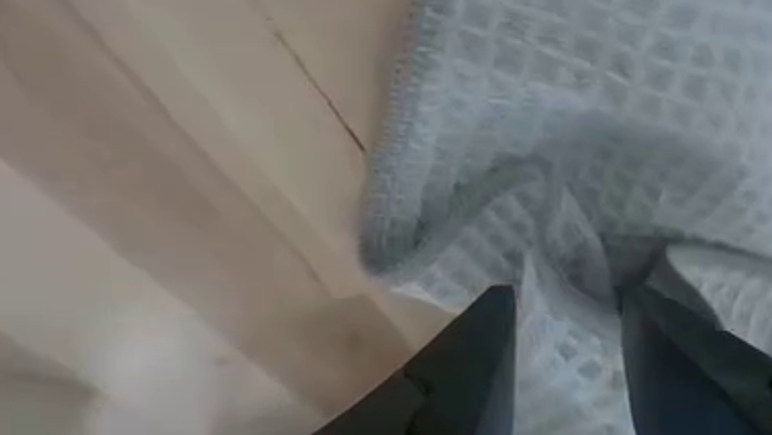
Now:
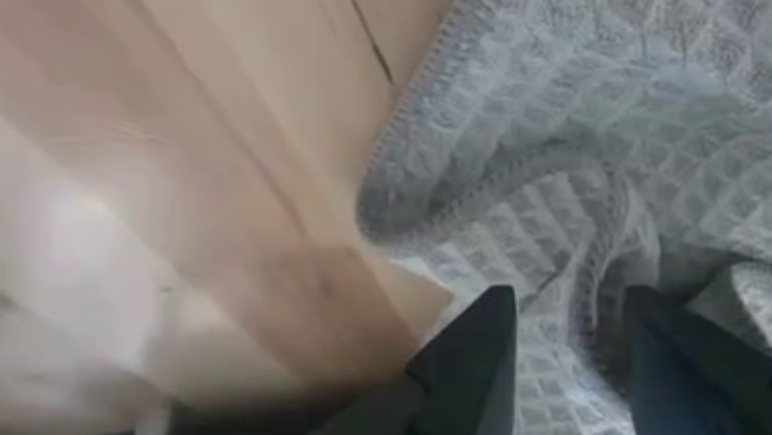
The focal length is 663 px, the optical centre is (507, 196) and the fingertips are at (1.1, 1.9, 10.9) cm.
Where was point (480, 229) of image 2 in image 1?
[456, 251]
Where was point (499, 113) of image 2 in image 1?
[447, 159]
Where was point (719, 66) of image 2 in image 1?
[581, 90]
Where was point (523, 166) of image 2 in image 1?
[477, 193]
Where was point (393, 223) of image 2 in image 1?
[389, 259]
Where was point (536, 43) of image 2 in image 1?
[456, 102]
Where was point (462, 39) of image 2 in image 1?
[404, 109]
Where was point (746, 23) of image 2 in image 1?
[590, 58]
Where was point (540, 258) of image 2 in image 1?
[509, 268]
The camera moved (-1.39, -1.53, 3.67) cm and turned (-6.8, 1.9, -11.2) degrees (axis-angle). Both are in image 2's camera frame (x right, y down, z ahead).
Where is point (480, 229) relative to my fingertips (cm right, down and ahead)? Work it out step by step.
In image 1: (456, 251)
Lens distortion: small
With the camera's turn undone = (456, 251) rotated by (6.8, -1.9, 11.2) degrees = (432, 160)
Parallax in y = 160 − 229 = -69 px
Pixels from centre = 160 − 196 = -36 px
Depth = (focal length × move down − pixels from centre × move ahead) / parallax = (663 × (-1.53) − (-36) × 3.67) / (-69) = (-1014.39 − (-132.12)) / (-69) = -882.27 / (-69) = 12.8 cm
Right of the camera = (x − centre x) × depth / focal length = (480 − 507) × 12.8 / 663 = -0.5 cm
Down from the camera = (y − centre y) × depth / focal length = (229 − 196) × 12.8 / 663 = 0.6 cm
From the fingertips = (right, down, depth) − fingertips = (-0.5, 0.6, 12.8) − (1.1, 1.9, 10.9) = (-1.6, -1.3, 1.9) cm
Is that point where the fingertips would close? no
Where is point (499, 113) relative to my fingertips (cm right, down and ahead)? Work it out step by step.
In image 1: (447, 159)
Lens distortion: small
With the camera's turn undone = (447, 159) rotated by (6.8, -1.9, 11.2) degrees = (440, 66)
Parallax in x = 440 − 499 = -59 px
Pixels from centre = 440 − 507 = -67 px
Depth = (focal length × move right − pixels from centre × move ahead) / parallax = (663 × (-1.39) − (-67) × 3.67) / (-59) = (-921.57 − (-245.89)) / (-59) = -675.68 / (-59) = 11.5 cm
Right of the camera = (x − centre x) × depth / focal length = (499 − 507) × 11.5 / 663 = -0.1 cm
Down from the camera = (y − centre y) × depth / focal length = (113 − 196) × 11.5 / 663 = -1.4 cm
From the fingertips = (right, down, depth) − fingertips = (-0.1, -1.4, 11.5) − (1.1, 1.9, 10.9) = (-1.2, -3.3, 0.6) cm
Is that point where the fingertips would close? no
